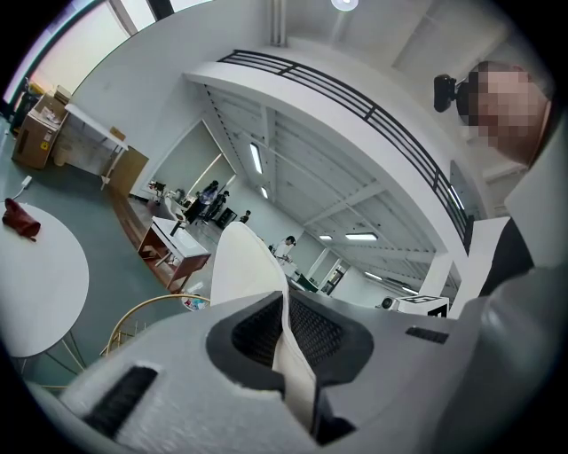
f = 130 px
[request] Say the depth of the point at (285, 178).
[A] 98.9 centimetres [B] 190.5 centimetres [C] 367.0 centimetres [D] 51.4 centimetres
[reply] [C] 367.0 centimetres
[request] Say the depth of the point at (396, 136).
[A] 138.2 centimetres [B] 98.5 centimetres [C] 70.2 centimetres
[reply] [A] 138.2 centimetres
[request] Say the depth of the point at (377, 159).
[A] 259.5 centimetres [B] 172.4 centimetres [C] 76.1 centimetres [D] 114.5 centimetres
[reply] [D] 114.5 centimetres
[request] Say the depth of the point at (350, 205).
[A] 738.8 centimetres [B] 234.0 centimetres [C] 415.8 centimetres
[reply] [B] 234.0 centimetres
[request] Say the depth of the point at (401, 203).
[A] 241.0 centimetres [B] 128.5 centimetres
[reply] [B] 128.5 centimetres
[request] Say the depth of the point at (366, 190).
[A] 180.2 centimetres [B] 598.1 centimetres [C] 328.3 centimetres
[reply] [A] 180.2 centimetres
